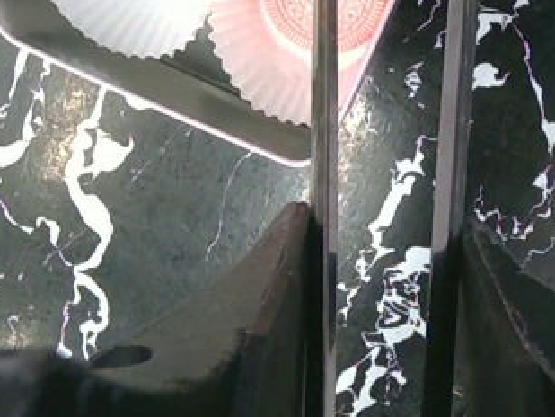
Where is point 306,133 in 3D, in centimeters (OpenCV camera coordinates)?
(1.0, -2.5, 24.1)

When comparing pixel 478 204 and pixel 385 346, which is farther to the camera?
pixel 385 346

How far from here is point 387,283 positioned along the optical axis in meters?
0.294

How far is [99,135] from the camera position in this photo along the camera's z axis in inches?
11.63

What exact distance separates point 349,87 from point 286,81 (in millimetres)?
22

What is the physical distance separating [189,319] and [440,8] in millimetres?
192

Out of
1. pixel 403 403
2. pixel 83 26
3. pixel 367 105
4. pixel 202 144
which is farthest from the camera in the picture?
pixel 403 403

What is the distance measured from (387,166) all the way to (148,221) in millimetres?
102

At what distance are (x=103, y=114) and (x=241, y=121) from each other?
7.8 centimetres

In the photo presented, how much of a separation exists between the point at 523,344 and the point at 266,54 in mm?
186

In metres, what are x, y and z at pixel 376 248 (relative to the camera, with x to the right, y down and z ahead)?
(0.041, 0.016, 0.289)

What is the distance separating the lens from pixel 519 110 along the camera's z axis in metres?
0.256

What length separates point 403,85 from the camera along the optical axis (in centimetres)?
26.2

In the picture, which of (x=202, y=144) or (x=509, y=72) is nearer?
(x=509, y=72)

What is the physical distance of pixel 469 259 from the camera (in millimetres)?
117

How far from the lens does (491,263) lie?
0.107 meters

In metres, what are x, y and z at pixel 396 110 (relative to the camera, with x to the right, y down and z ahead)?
(0.045, -0.038, 0.266)

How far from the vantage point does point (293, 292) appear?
0.104 meters

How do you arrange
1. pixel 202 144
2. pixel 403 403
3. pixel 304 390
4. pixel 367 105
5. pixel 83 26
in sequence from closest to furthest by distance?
pixel 304 390 → pixel 83 26 → pixel 367 105 → pixel 202 144 → pixel 403 403

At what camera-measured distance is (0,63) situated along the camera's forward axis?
29.3cm

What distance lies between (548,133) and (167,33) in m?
0.144

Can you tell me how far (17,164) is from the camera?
0.308 metres
